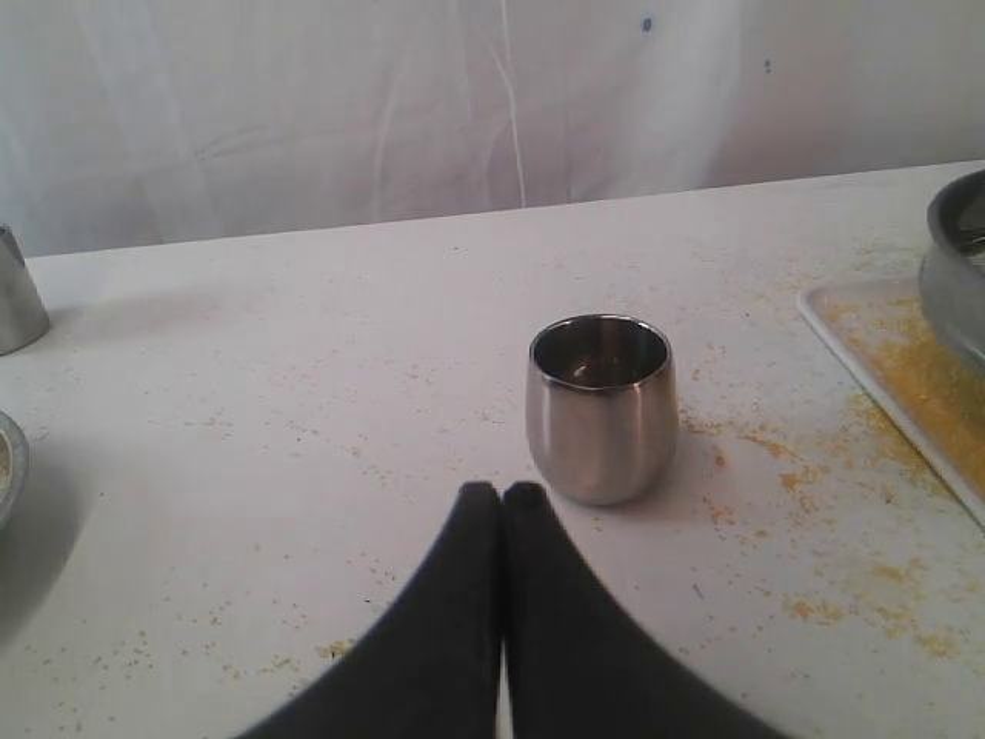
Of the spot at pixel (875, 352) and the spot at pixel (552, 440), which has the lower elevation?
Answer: the spot at pixel (875, 352)
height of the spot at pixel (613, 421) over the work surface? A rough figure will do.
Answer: 6 centimetres
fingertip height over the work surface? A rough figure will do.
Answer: 17 centimetres
